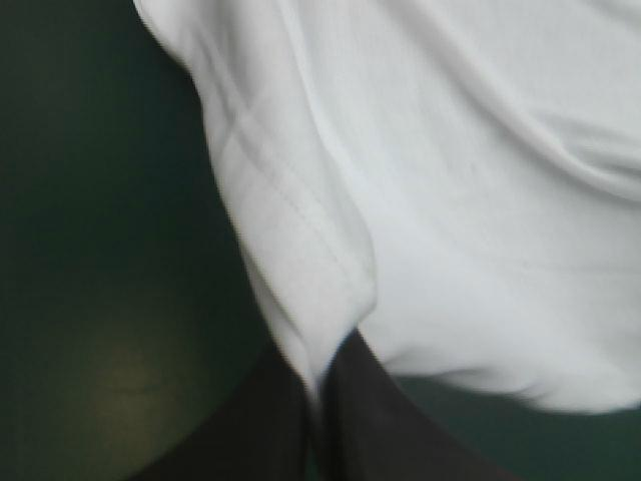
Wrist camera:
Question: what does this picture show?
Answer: a blurry close-up of white fabric with folds in it, lying over a dark green surface.

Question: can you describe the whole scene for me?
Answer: a white, wrinkled cloth covers much of the view, with a fold running down towards the bottom. the surface around it is a dark green, and there's a dark shape at the bottom edge near the middle. the whole image is soft and out of focus.

Question: Length of the straight line joining the spot at (x=331, y=350) and the spot at (x=388, y=424) (centimeters)?
Answer: 2.6 cm

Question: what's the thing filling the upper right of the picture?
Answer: it's a piece of white cloth.

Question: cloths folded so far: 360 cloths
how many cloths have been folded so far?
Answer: 360 cloths

Question: Does the point at (x=311, y=341) lie beyond 20 cm of the camera? (Y/N)
Answer: N

Question: What is the depth value of the spot at (x=346, y=385) (centimeters)?
Answer: 8.3 cm

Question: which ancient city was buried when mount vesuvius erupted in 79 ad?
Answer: pompeii was buried by the eruption, along with nearby herculaneum.

Question: In the actual world, the point at (x=311, y=341) is how far from the spot at (x=218, y=419) (centimeters)?
Answer: 3.1 cm

